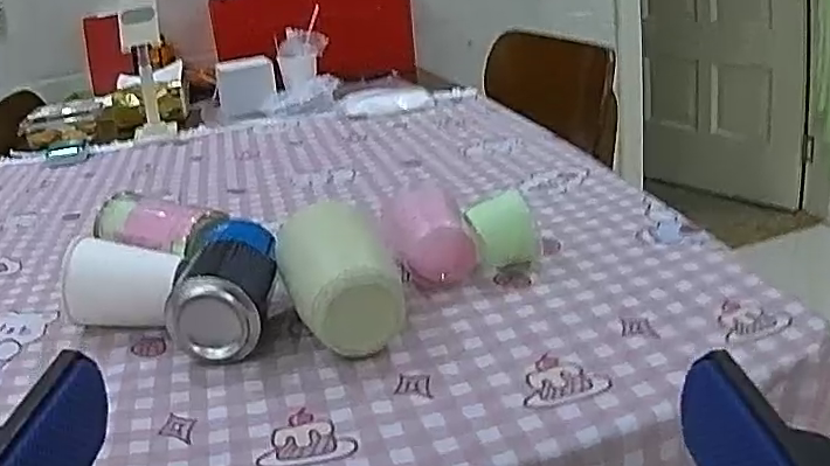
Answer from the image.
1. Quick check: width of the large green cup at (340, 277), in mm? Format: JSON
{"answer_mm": 70}
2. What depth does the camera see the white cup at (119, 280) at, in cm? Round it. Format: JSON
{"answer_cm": 49}
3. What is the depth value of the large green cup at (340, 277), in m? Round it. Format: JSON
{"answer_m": 0.44}
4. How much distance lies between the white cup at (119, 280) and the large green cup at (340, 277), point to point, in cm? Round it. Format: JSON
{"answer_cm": 17}
